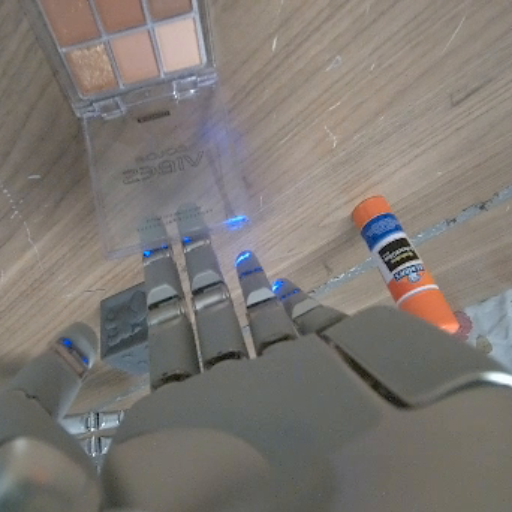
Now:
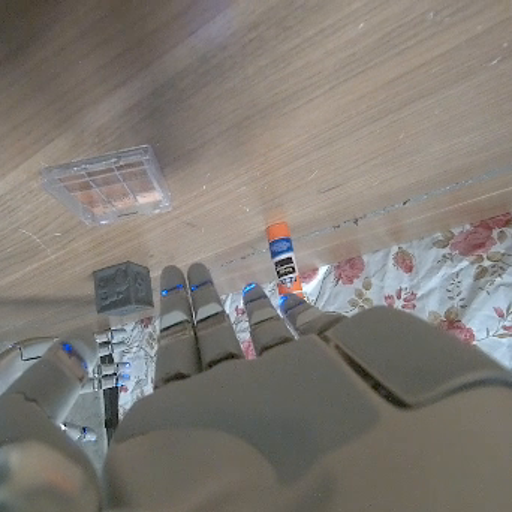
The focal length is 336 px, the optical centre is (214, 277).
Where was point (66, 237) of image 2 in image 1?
[51, 189]
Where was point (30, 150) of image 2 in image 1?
out of view
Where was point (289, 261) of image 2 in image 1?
[403, 243]
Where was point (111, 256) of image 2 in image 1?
[125, 261]
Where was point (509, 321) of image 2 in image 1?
out of view
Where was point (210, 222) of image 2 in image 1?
[274, 176]
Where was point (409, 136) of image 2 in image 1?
out of view
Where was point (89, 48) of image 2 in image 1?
out of view
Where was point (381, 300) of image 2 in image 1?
out of view
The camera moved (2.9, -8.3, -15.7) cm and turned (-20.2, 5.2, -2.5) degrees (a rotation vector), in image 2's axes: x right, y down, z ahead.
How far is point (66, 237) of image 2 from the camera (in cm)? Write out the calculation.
Same point in image 1: (51, 189)
Lens distortion: small, but non-square pixels can throw off triangulation
Depth ≈ 31.9 cm
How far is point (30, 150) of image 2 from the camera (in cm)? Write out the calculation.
Same point in image 1: out of view, so can't triangulate
Depth ≈ 19.3 cm
